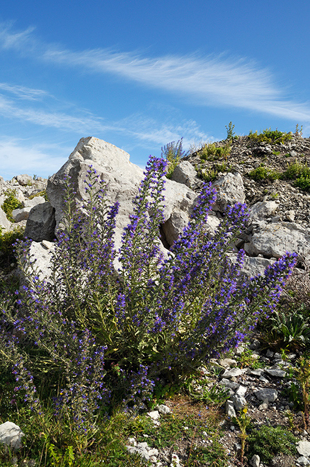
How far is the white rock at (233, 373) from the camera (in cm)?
534.0
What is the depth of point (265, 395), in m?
4.840
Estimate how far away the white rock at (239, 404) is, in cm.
460.9
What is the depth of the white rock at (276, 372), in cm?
536.3
